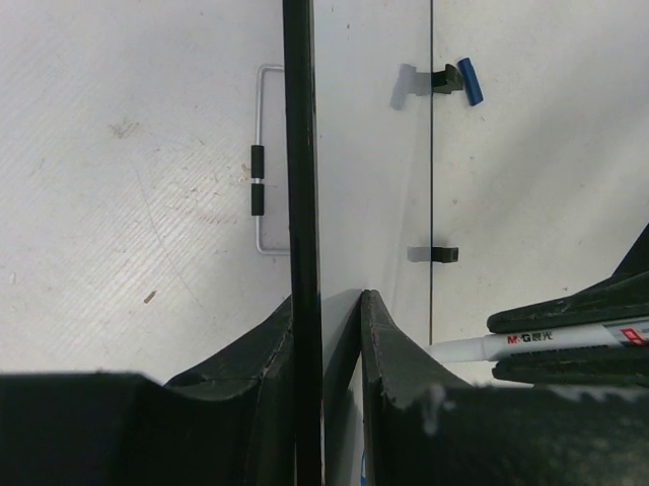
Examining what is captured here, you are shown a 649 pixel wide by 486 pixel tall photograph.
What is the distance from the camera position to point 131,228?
1.135 feet

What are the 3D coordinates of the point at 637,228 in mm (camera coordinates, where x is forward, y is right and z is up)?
(447, 336, 16)

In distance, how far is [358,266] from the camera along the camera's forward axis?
0.14 metres

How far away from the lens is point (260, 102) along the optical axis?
0.36 metres

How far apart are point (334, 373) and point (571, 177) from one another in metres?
0.41

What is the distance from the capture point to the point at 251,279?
1.206ft

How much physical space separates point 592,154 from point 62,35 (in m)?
0.48

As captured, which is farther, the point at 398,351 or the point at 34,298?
the point at 34,298

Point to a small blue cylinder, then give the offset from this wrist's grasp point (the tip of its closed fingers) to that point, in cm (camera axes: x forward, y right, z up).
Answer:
[471,81], offset (23.7, 12.7, 16.4)

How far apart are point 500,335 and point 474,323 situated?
275mm

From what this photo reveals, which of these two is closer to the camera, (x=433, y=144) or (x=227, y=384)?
(x=227, y=384)

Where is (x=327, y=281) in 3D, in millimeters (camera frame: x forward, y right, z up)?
(105, 1, -9)

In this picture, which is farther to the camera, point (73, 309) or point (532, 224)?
point (532, 224)

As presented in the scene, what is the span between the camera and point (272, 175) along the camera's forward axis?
1.197 feet

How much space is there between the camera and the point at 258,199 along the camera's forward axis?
1.186 feet

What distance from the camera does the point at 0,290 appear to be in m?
0.33

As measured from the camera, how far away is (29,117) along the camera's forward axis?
327 millimetres

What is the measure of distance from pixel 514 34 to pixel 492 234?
0.19 m
